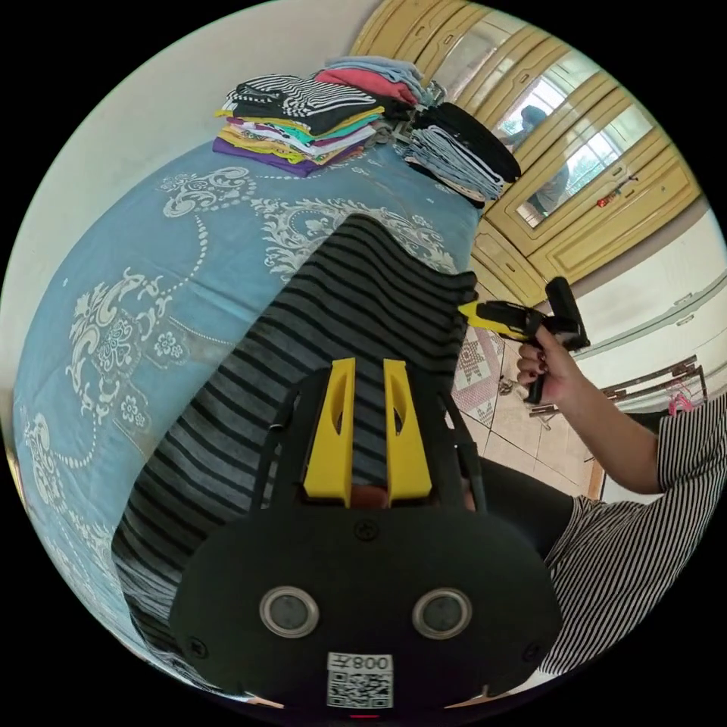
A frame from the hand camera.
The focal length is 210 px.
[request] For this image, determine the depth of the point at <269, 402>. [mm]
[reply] 270
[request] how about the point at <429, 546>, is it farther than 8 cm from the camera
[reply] no
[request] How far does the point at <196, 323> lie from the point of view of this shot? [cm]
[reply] 29.1
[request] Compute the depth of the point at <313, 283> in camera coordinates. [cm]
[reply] 33.2
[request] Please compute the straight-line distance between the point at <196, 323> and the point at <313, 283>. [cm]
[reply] 21.8
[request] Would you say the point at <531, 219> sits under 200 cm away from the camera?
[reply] yes
